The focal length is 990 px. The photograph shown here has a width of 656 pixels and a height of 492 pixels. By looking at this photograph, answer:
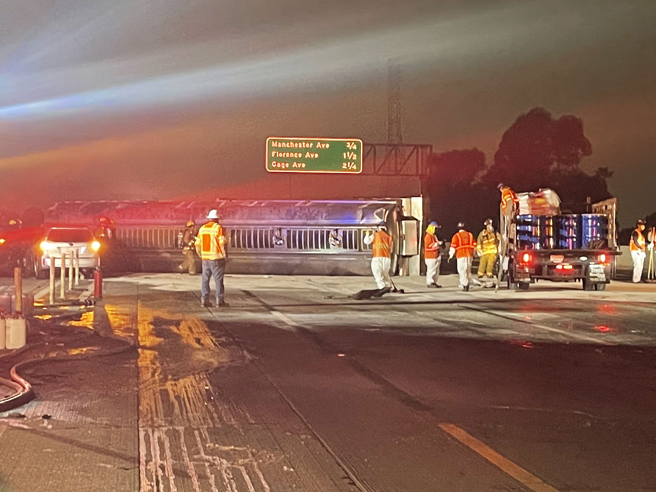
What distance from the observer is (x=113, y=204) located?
3755cm

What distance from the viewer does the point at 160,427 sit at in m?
7.89

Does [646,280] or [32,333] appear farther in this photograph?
[646,280]

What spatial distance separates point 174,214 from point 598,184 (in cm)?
4145

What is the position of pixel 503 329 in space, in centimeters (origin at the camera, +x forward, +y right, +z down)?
(1546, 274, 131)

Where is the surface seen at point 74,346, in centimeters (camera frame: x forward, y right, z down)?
(1297, -331, 131)

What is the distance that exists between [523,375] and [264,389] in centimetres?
293

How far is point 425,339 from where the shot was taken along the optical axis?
1408 cm

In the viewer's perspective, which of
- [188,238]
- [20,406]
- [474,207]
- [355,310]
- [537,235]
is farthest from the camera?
[474,207]

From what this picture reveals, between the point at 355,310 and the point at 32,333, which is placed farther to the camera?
the point at 355,310

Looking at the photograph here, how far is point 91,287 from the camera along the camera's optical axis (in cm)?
2512

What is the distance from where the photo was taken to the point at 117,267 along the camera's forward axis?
36.2 m

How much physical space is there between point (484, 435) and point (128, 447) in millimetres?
2708

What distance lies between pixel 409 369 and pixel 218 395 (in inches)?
103

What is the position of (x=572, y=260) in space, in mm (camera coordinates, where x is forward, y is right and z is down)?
(24259, 6008, 359)

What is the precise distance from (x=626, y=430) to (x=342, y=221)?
2684 centimetres

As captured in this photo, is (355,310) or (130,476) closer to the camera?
(130,476)

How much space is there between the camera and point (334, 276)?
34.0 meters

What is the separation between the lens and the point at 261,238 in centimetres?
3533

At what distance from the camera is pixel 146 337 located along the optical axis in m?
14.2

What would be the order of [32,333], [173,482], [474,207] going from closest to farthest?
[173,482]
[32,333]
[474,207]

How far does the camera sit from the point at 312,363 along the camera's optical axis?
11586 millimetres

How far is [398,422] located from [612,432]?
1.71m
